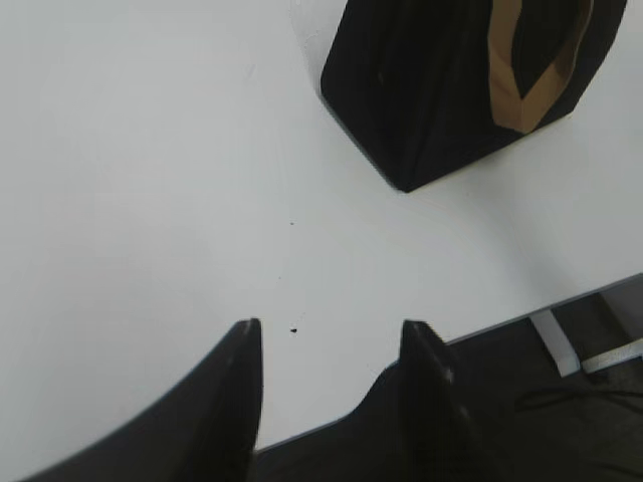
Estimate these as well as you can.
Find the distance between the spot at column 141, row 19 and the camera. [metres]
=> The camera is separated from the spot at column 141, row 19 by 0.535 metres.
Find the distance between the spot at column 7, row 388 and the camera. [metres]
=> The camera is separated from the spot at column 7, row 388 by 0.323 metres.
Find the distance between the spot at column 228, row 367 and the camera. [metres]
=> The camera is separated from the spot at column 228, row 367 by 0.092 metres.
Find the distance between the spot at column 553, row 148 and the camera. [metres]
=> The camera is separated from the spot at column 553, row 148 by 0.517 metres.
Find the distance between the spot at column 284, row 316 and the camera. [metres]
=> The camera is separated from the spot at column 284, row 316 by 0.377 metres.
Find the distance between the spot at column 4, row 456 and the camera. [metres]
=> The camera is separated from the spot at column 4, row 456 by 0.302 metres.
